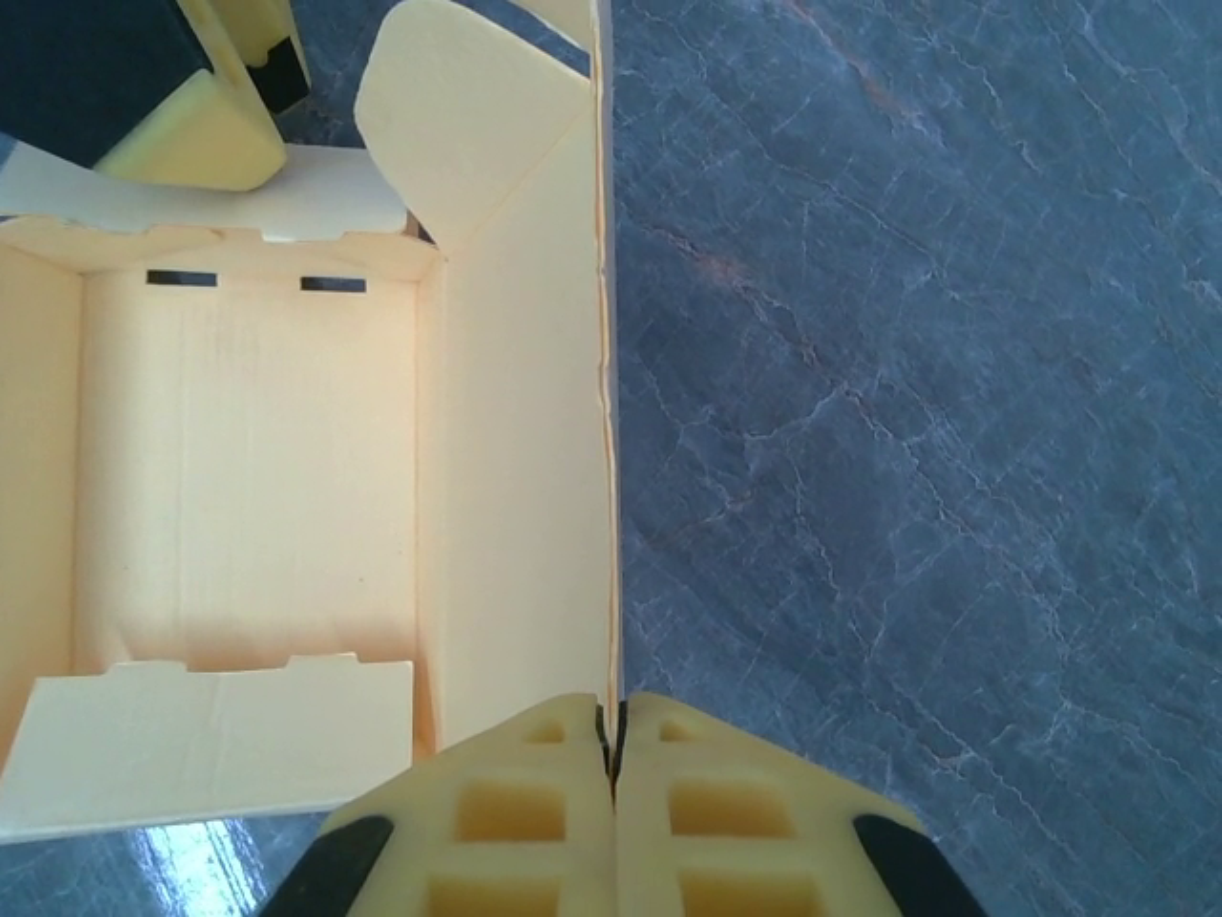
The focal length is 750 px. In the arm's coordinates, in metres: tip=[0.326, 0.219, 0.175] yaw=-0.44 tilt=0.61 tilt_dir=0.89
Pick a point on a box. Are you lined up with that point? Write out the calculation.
Box: pixel (312, 543)
Spot straight below the gripper: (541, 620)
Gap right in the picture ≈ -0.069 m
Gap up in the picture ≈ 0.025 m
Picture right, in the arm's axes = (cos(yaw), sin(yaw)) = (cos(-0.44), sin(-0.44)) = (0.905, -0.426)
Picture up, in the arm's axes = (-sin(yaw), cos(yaw)) = (0.426, 0.905)
Move = gap right * picture right + gap up * picture up = -0.069 * (0.905, -0.426) + 0.025 * (0.426, 0.905) = (-0.052, 0.052) m
New position = tip + move = (0.326, 0.219) + (-0.052, 0.052) = (0.274, 0.271) m
Length of the move = sqrt((-0.052)^2 + 0.052^2) = 0.074 m
Lined up (within 0.02 m)? 0.074 >= 0.02, so no
